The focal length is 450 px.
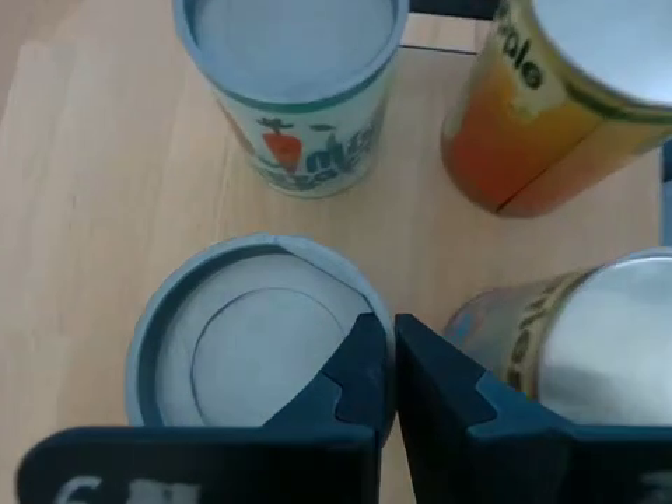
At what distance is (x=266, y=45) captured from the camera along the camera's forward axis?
5.19 inches

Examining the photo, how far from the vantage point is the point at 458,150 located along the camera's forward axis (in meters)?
0.185

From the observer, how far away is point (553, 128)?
12.9 cm

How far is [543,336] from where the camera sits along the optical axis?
0.098m

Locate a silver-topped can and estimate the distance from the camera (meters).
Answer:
(646,366), 0.093 meters

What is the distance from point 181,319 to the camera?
120 millimetres

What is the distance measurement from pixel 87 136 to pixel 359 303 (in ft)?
1.130

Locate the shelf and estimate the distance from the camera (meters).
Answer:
[72,210], 0.356 meters

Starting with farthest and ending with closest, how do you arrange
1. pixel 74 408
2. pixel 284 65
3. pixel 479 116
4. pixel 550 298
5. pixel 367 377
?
pixel 74 408, pixel 479 116, pixel 284 65, pixel 550 298, pixel 367 377

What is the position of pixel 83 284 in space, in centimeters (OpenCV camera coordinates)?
(-19.3, 2.5, 34.6)

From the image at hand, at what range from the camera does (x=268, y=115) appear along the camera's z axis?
13.1 cm

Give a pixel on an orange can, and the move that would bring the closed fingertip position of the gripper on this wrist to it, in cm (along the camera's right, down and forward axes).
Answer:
[588,97], offset (5.3, -5.9, 0.4)

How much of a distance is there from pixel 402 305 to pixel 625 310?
10.4 centimetres

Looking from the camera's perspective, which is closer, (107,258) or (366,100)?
(366,100)

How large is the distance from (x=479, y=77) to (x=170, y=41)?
32.2 centimetres

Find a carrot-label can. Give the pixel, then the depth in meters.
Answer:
[294,84], 0.128 meters

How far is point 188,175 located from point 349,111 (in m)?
0.258

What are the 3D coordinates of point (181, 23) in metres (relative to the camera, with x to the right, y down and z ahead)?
(-0.044, -0.065, 0.129)

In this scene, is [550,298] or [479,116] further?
[479,116]

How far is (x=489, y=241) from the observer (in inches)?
7.83

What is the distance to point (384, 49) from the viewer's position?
0.416 ft
